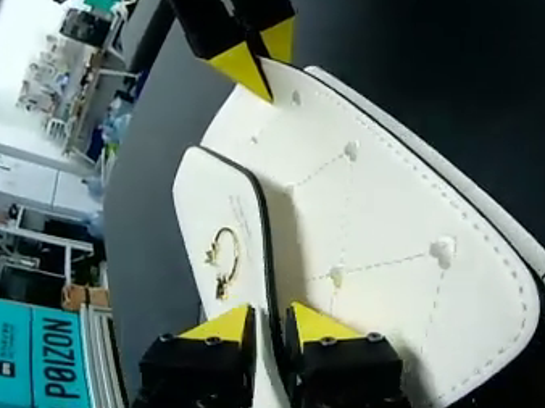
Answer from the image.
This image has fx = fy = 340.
Out of the spot at pixel (50, 155) and the spot at pixel (8, 218), closest to the camera is the spot at pixel (8, 218).
Out of the spot at pixel (331, 400) and the bag seen at (400, 241), closest to the camera is the spot at pixel (331, 400).
Out of the spot at pixel (94, 20) and the spot at pixel (526, 139), closest to the camera is the spot at pixel (526, 139).
Out of the spot at pixel (431, 42) and the spot at pixel (341, 357), closest to the camera is the spot at pixel (341, 357).
Straight-line distance, the bag seen at (400, 241) to the spot at pixel (431, 42): 0.11 m.
